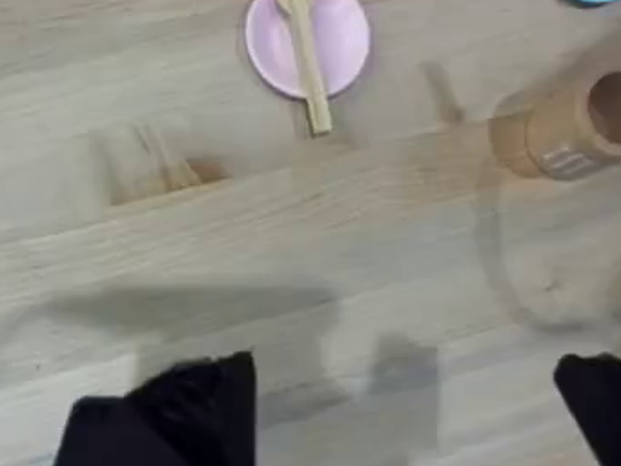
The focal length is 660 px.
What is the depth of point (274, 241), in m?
0.420
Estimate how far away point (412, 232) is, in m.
0.433
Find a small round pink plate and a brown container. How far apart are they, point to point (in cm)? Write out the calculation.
Small round pink plate: pixel (341, 20), depth ~ 42.2 cm
Brown container: pixel (596, 124), depth ~ 42.3 cm
Gap in the image plane ~ 17.5 cm
Depth gap = 42.3 - 42.2 = 0.1 cm
Distance = sqrt(gap in the image plane**2 + depth gap**2) = sqrt(17.5**2 + 0.1**2) = 17.5 cm
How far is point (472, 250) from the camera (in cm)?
43.8
